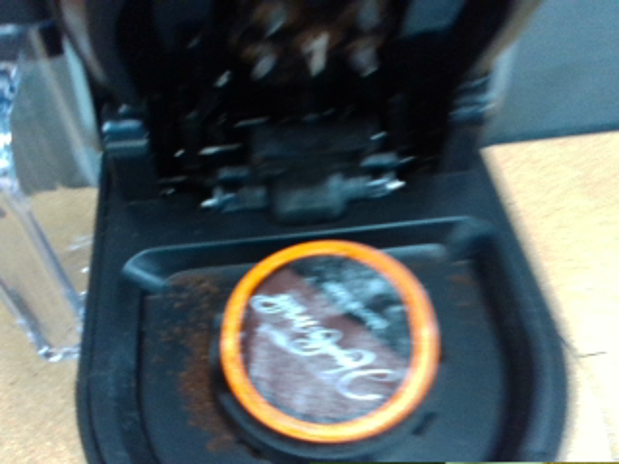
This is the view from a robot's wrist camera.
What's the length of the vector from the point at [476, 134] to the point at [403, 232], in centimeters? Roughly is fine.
4cm
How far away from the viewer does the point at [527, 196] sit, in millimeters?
549mm
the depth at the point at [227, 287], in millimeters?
166mm
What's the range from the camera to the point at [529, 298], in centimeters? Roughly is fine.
16cm
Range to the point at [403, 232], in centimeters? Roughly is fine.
17cm
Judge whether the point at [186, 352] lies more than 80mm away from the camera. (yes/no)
yes
